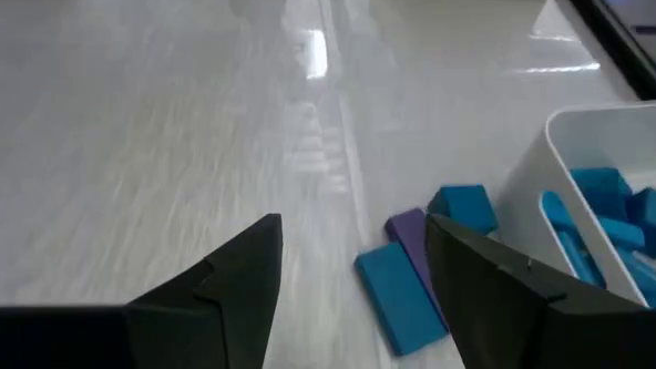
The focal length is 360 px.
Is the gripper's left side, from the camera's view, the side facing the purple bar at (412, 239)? no
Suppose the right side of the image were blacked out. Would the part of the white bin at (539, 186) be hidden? yes
